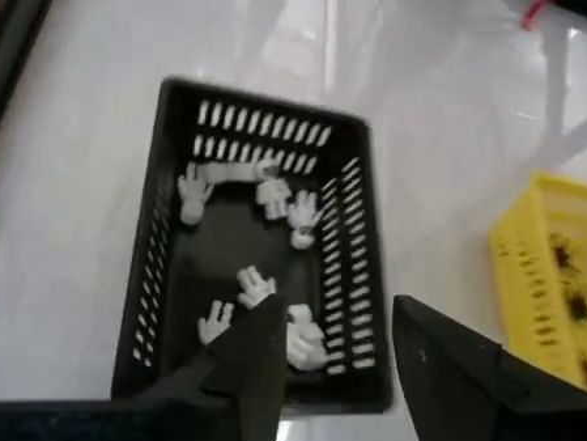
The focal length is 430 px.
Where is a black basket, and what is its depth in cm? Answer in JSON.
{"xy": [218, 124], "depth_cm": 23.3}
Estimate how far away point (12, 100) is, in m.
0.24
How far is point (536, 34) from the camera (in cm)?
44.5
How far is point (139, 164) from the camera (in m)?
0.25
